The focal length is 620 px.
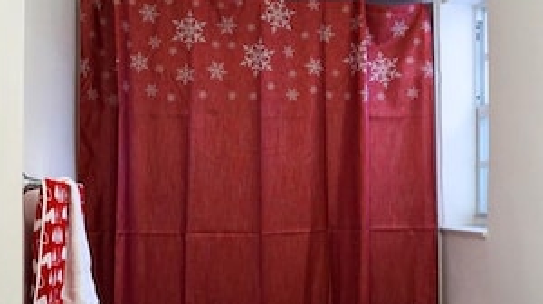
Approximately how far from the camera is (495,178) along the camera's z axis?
2.24 metres

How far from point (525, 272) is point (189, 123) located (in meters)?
1.36

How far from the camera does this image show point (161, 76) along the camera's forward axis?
2.53 m

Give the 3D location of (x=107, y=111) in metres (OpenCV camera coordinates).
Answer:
(-0.66, -0.16, 2.52)

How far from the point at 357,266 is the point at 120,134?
1.10m

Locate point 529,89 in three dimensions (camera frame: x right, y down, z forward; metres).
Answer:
(0.82, -0.20, 2.01)

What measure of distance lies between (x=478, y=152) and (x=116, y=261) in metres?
1.56

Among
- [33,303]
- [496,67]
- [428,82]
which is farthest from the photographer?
[428,82]

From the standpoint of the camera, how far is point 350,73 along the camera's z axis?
264 centimetres

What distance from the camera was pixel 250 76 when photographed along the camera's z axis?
2.58 meters

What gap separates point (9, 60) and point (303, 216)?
6.00ft

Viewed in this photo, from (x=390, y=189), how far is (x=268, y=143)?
0.55 meters

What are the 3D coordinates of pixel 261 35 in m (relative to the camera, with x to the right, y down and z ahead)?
(-0.04, -0.48, 2.59)

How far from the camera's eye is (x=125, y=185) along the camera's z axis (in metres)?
2.47

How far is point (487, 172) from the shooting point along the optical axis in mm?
2377

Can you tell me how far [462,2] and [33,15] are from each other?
69.5 inches

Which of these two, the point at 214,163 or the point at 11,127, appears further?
the point at 214,163

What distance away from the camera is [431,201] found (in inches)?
103

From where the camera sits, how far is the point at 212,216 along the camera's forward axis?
2.49 m

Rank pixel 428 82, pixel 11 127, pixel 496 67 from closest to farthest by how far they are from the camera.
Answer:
pixel 11 127 < pixel 496 67 < pixel 428 82

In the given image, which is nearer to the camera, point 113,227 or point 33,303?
point 33,303

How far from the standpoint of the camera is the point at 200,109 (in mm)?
2522
